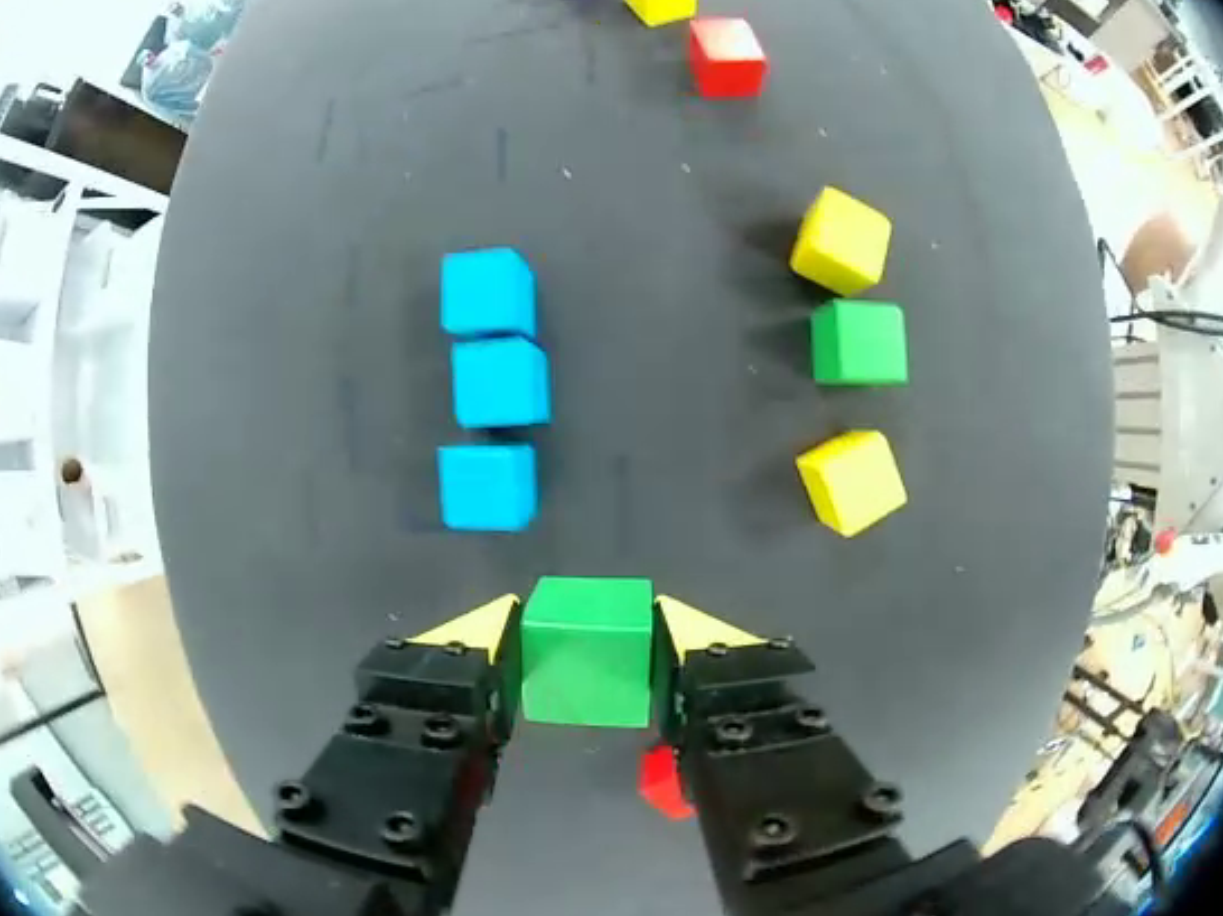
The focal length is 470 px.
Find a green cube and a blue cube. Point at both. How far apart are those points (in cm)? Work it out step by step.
Green cube: pixel (861, 341), depth ≈ 15.3 cm
Blue cube: pixel (487, 480), depth ≈ 17.2 cm
Offset in the image plane ≈ 14.9 cm
Depth offset = 17.2 - 15.3 = 1.9 cm
Total distance = √(offset in the image plane² + depth offset²) = √(14.9² + 1.9²) = 15.0 cm
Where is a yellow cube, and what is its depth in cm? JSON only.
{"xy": [850, 471], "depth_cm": 15.4}
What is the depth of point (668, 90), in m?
0.189
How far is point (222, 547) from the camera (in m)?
0.229
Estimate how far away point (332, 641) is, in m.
0.218
